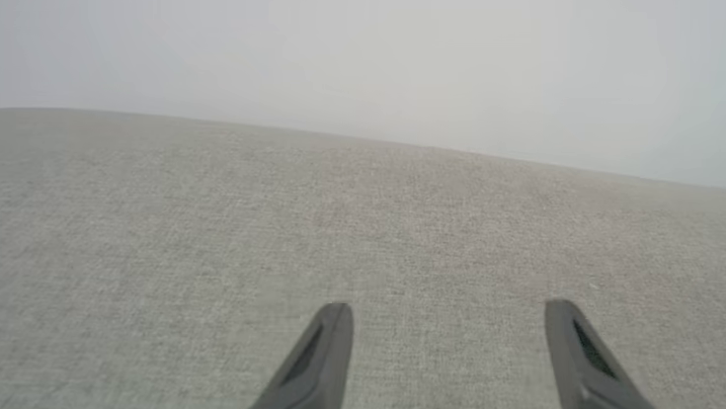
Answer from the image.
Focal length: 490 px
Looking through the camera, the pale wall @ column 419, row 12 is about 47.2 cm away.
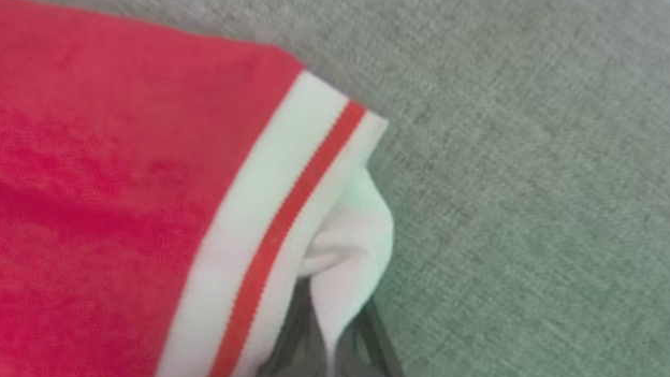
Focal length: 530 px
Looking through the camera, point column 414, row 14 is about 11.6 cm away.
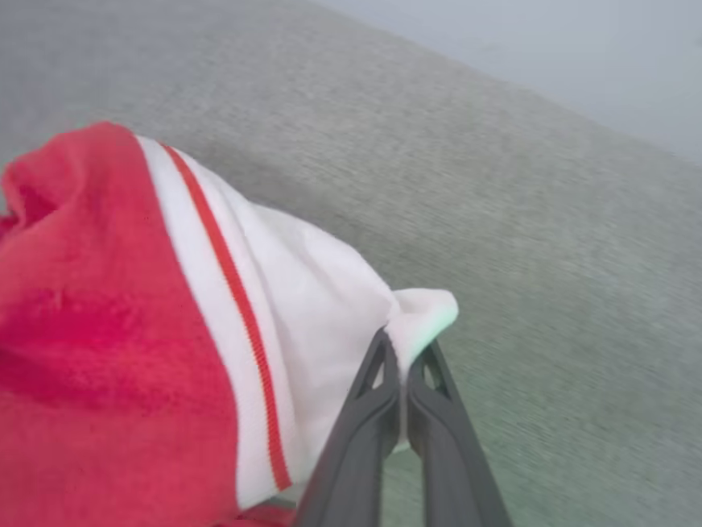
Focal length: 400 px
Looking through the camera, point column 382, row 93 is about 21.5 cm away.
